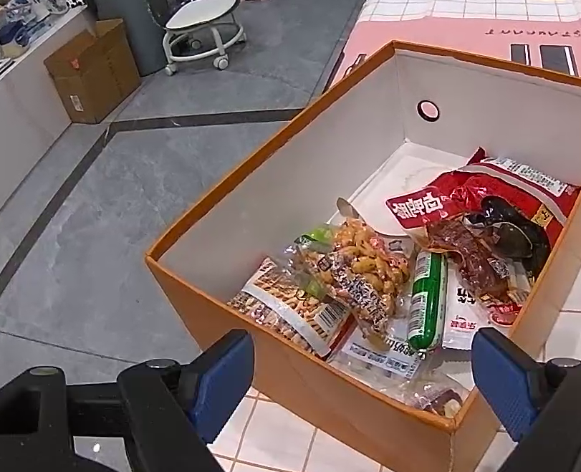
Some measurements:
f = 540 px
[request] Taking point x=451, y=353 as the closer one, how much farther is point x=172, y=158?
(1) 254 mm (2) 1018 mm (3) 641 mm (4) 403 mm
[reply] 2
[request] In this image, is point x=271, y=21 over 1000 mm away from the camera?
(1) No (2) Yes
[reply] 2
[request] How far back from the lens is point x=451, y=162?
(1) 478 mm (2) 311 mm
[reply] 1
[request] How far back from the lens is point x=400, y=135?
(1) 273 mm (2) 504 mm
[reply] 2
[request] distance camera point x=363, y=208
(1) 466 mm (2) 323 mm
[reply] 1
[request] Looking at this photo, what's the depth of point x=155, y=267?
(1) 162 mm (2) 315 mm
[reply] 2
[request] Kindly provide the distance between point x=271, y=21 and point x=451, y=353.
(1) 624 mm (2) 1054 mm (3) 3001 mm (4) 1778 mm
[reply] 4
